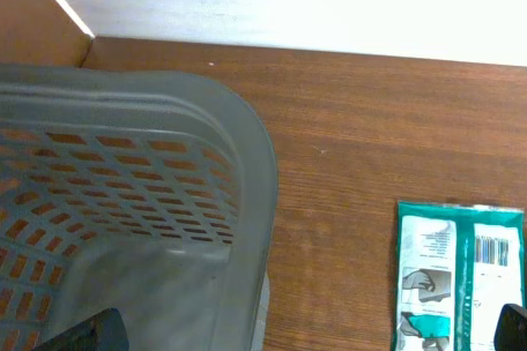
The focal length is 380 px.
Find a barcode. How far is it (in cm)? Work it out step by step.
Location: (492, 247)
Edge pixels: (475, 248), (508, 253)
Size in pixels = √((508 − 475)² + (253 − 248)²) = 33 px
Physical size ≈ 3.6 cm
Distance from the camera = focal length × physical size / size in pixels = 380 × 3.6 / 33 = 41.5 cm
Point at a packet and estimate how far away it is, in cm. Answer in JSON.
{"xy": [459, 243], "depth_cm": 42.3}
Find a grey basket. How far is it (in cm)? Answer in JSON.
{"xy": [84, 193], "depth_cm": 33.4}
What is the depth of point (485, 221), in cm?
43.2
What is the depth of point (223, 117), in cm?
18.5
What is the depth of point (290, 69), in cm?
55.6
